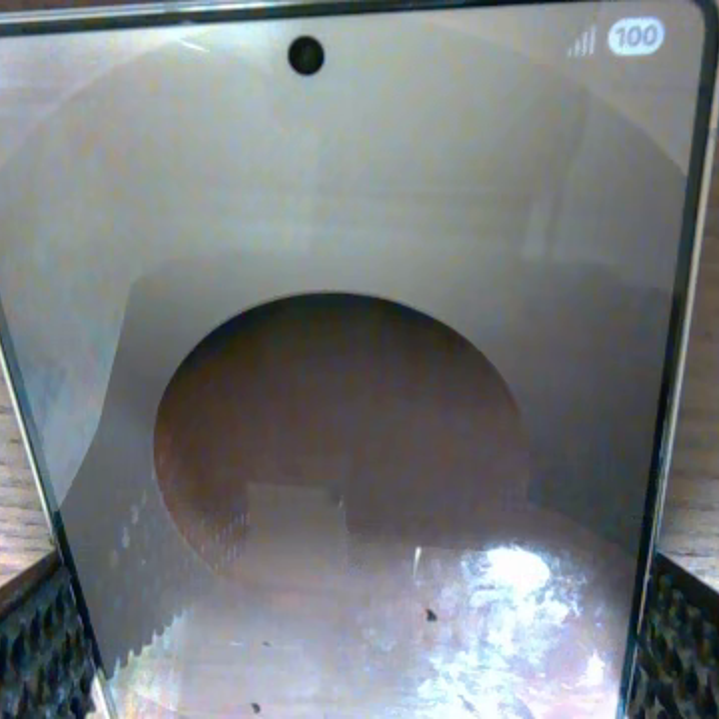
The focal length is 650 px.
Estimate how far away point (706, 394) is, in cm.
8.5
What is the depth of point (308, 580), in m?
0.090
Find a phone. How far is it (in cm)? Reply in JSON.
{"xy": [332, 210], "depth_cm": 7.1}
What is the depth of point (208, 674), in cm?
9.6
